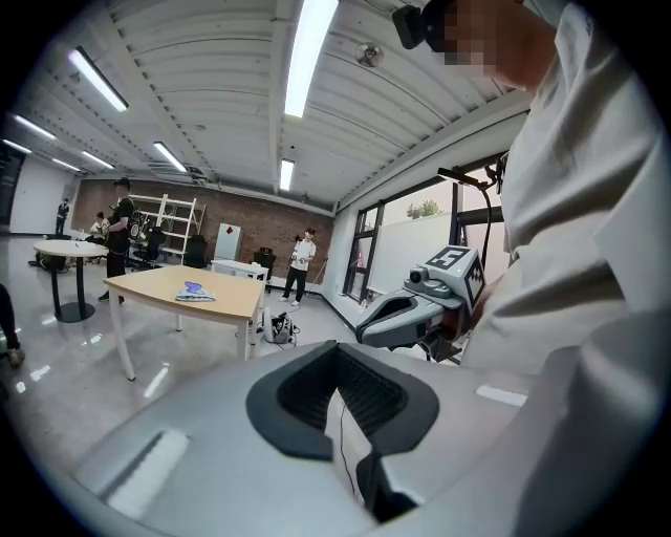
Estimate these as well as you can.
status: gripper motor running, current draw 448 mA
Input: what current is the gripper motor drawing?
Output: The gripper motor is drawing 448 mA.
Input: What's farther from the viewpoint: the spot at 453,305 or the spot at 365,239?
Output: The spot at 365,239 lies farther out.
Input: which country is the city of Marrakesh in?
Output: Marrakesh is in Morocco.
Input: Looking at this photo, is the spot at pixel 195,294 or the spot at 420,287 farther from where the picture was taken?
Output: The spot at pixel 195,294, by depth.
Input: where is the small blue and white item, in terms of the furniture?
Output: It is on top of the rectangular wooden table.
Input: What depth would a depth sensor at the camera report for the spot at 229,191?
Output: Maybe 12.1 ft.
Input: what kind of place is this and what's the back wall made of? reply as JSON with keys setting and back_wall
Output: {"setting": "indoor workspace", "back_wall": "brick"}
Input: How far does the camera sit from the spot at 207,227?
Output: 12.5 ft from the camera.
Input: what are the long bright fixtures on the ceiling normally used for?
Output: They are used to light up the room.
